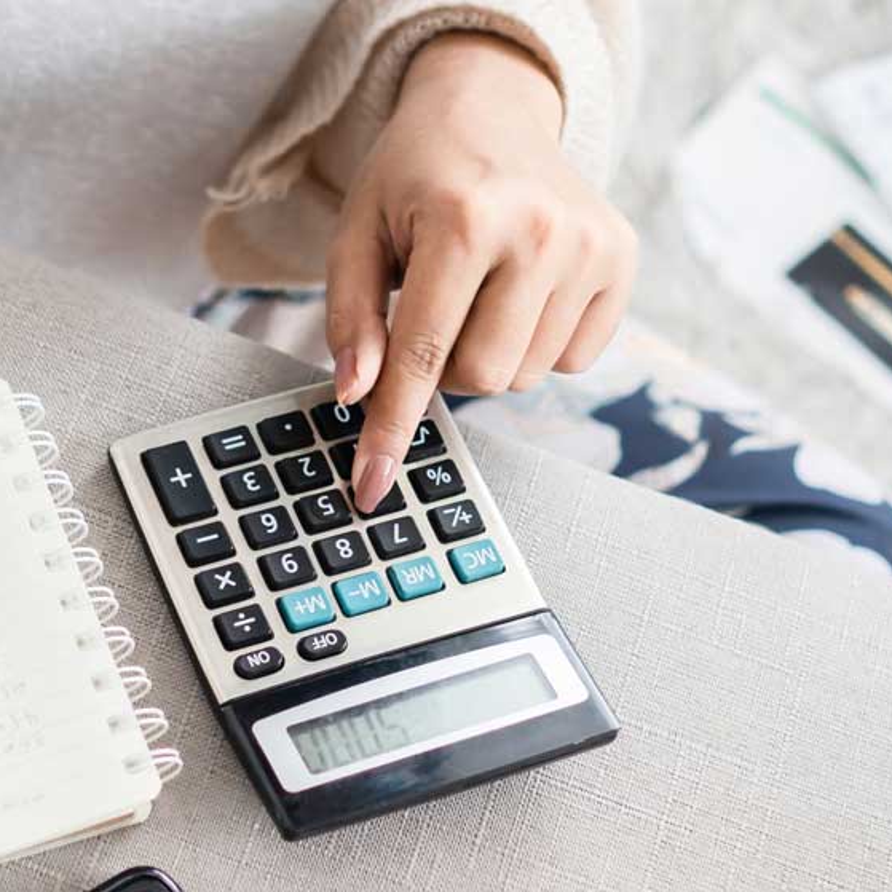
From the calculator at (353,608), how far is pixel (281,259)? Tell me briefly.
Around 25.5 cm.
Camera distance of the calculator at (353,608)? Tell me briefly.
Depth: 57.0 cm.
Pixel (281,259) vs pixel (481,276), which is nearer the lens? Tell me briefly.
Going with pixel (481,276).
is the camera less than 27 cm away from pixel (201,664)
No.
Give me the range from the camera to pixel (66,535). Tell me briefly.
Approximately 57.1 cm.
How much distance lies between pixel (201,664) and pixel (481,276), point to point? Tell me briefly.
14.3 cm
